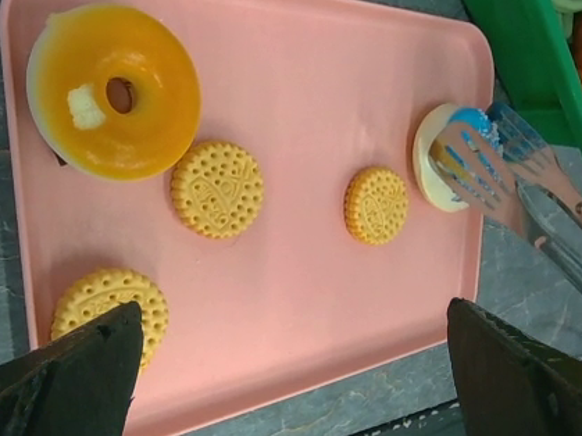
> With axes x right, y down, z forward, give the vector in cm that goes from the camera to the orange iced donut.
(-7.1, -6.4, 20.6)
